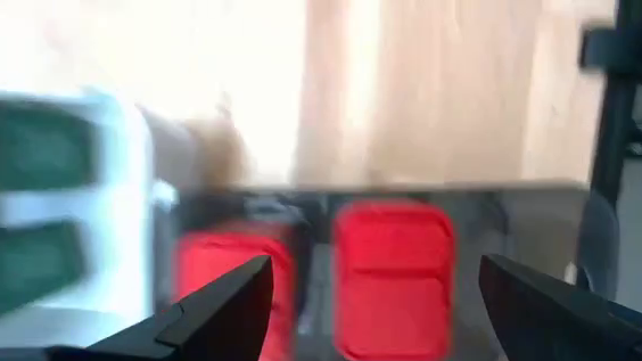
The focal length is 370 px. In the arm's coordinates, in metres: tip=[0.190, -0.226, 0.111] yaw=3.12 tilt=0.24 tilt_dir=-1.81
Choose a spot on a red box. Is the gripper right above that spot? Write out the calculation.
Red box: pixel (394, 235)
Going straight down, the gripper lands at: (358, 245)
Offset right in the image ≈ 0.015 m
Offset up in the image ≈ 0.003 m
Image right, in the arm's axes = (cos(yaw), sin(yaw)) = (cos(3.12), sin(3.12)) = (-1.000, 0.022)
Image up, in the arm's axes = (-sin(yaw), cos(yaw)) = (-0.022, -1.000)
Move = offset right * image right + offset up * image up = 0.015 * (-1.000, 0.022) + 0.003 * (-0.022, -1.000) = (-0.015, -0.003) m
Goal = tip + move = (0.190, -0.226) + (-0.015, -0.003) = (0.175, -0.229) m
Length of the move = sqrt((-0.015)^2 + (-0.003)^2) = 0.015 m
Lined up (within 0.02 m)? 0.015 < 0.02, so yes
